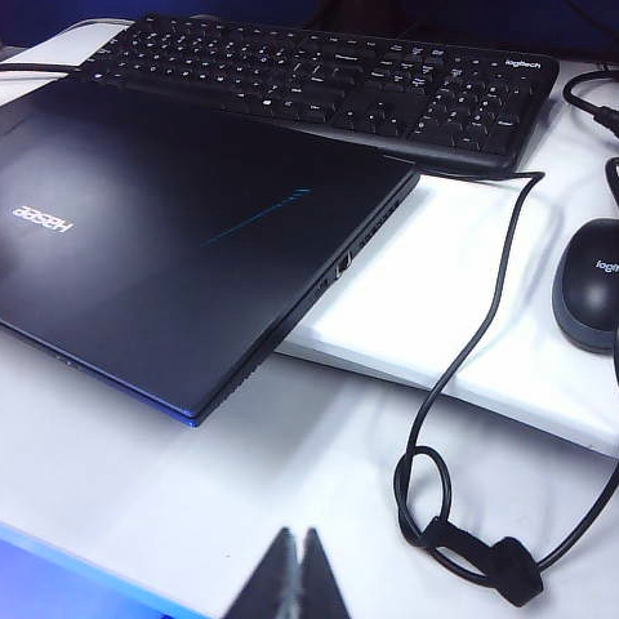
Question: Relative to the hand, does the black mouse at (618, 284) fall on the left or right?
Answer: right

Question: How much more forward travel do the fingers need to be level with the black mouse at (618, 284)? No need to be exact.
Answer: 0.19 m

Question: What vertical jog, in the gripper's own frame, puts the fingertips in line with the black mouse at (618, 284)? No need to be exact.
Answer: down: 0.06 m

